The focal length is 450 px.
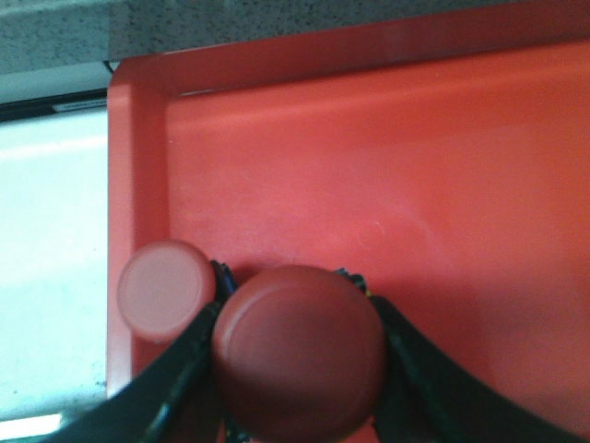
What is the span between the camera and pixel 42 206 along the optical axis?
0.894 ft

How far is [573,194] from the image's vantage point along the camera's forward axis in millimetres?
251

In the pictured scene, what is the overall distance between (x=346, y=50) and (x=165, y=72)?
0.105 m

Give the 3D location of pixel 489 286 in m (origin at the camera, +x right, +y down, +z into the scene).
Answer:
(0.103, 0.039, 0.237)

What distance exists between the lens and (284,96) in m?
0.280

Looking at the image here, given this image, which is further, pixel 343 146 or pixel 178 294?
pixel 343 146

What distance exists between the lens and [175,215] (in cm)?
26.0

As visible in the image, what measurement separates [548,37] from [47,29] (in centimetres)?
27.1

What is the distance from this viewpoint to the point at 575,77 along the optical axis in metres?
0.273

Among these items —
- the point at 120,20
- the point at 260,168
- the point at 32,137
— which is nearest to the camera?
the point at 120,20

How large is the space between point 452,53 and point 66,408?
290 mm

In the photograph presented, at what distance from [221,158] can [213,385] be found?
0.628 feet

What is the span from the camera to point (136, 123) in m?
0.256

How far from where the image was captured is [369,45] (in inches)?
10.24

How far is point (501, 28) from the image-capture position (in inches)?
10.18

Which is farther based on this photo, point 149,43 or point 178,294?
point 149,43

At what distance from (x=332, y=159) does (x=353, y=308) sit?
0.180 m

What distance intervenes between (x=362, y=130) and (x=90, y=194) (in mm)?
167

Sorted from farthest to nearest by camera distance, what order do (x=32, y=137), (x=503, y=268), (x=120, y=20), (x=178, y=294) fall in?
(x=32, y=137) → (x=503, y=268) → (x=120, y=20) → (x=178, y=294)

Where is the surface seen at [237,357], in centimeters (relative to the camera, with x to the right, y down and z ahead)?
(-1.1, 2.9, 8.9)

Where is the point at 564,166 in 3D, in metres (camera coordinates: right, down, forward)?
(0.152, -0.025, 0.256)

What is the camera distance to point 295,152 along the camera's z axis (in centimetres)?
26.8

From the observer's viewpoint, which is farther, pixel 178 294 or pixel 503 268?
pixel 503 268
